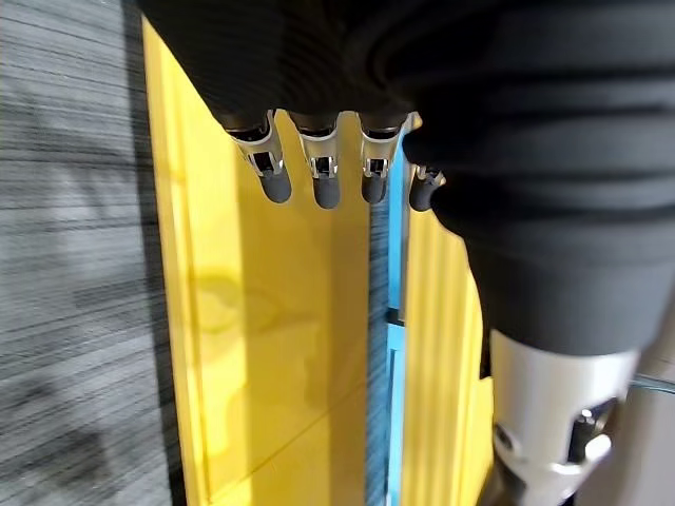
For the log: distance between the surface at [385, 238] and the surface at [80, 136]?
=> About 30.8 inches.
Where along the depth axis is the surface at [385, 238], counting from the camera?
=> About 41.4 inches.
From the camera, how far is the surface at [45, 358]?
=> About 17.1 inches.
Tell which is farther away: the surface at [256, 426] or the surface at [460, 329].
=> The surface at [256, 426].
